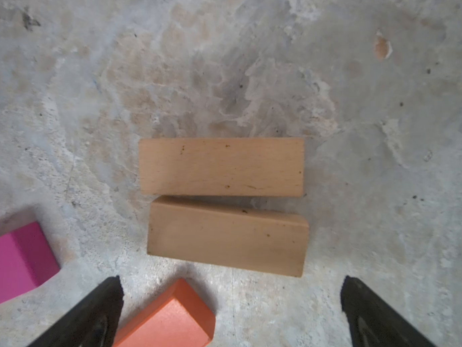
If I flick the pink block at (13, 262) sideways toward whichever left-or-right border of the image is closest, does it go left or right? left
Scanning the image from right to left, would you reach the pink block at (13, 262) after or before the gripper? after
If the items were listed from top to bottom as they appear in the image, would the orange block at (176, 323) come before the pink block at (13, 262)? no
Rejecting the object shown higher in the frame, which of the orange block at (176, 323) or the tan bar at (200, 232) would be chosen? the orange block
